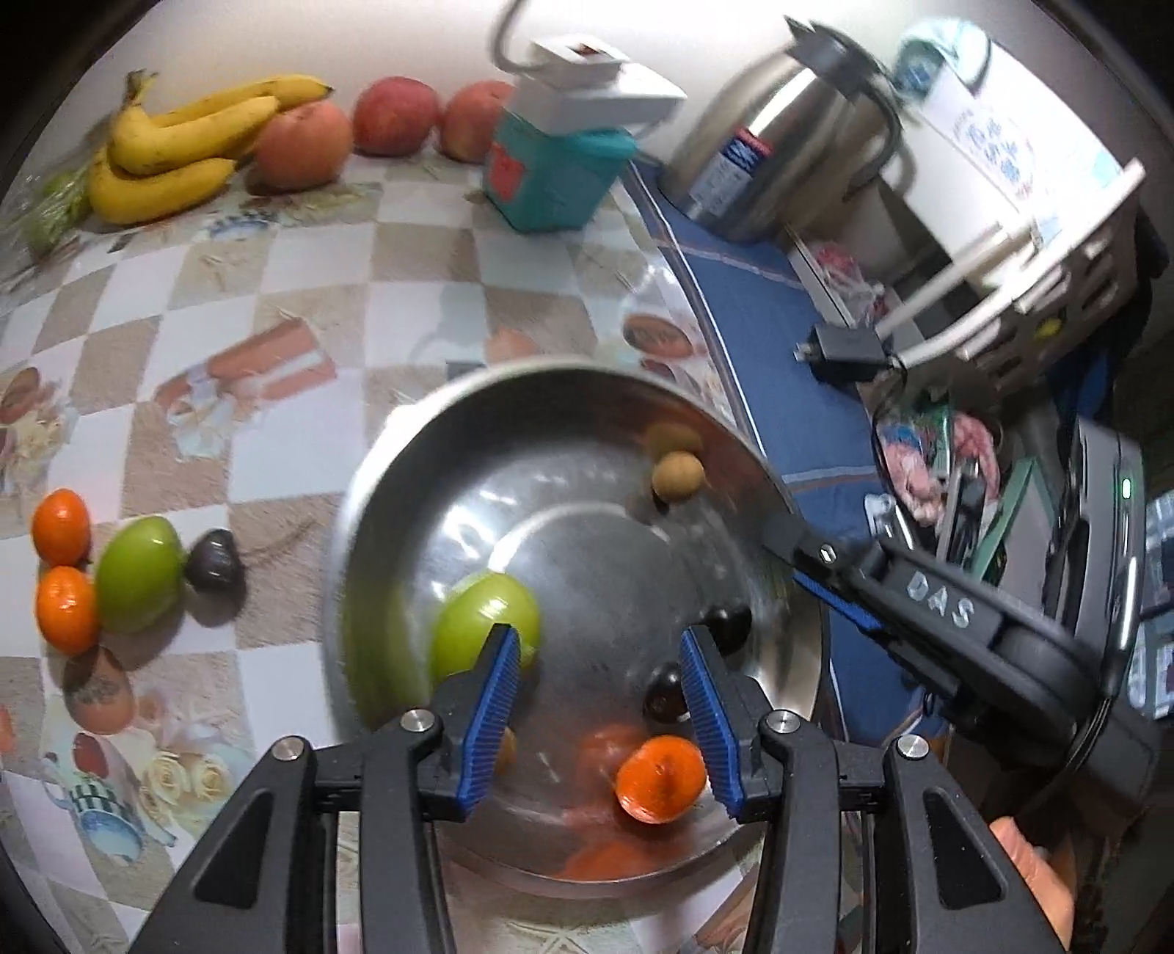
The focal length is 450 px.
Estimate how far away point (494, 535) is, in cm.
19.5
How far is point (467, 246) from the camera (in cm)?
24.3
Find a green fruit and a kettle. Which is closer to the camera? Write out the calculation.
Green fruit: at (486, 597), depth ~ 15.2 cm
Kettle: at (731, 157), depth ~ 30.6 cm
Depths: 15.2 < 30.6
Closer: green fruit
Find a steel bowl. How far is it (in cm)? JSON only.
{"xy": [519, 468], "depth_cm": 20.9}
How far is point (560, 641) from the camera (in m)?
0.191
